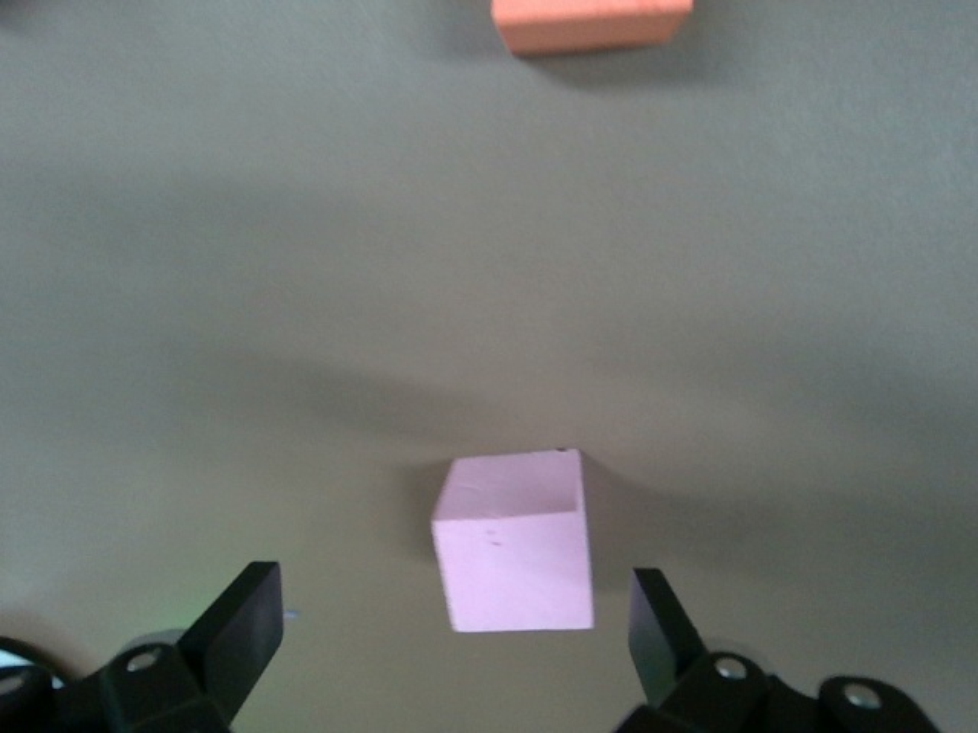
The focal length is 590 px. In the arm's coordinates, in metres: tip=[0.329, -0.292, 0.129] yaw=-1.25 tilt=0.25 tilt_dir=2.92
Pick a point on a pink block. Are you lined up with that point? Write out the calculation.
Pink block: pixel (508, 523)
Spot straight below the gripper: (508, 415)
Gap right in the picture ≈ 0.005 m
Gap up in the picture ≈ -0.025 m
Picture right, in the arm's axes = (cos(yaw), sin(yaw)) = (cos(-1.25), sin(-1.25)) = (0.315, -0.949)
Picture up, in the arm's axes = (-sin(yaw), cos(yaw)) = (0.949, 0.315)
Move = gap right × picture right + gap up × picture up = 0.005 × (0.315, -0.949) + (-0.025) × (0.949, 0.315) = (-0.022, -0.013) m
Goal = tip + move = (0.329, -0.292) + (-0.022, -0.013) = (0.307, -0.305) m
Distance to move = √((-0.022)² + (-0.013)²) = 0.026 m
Lined up (within 0.02 m)? 0.026 ≥ 0.02, so no
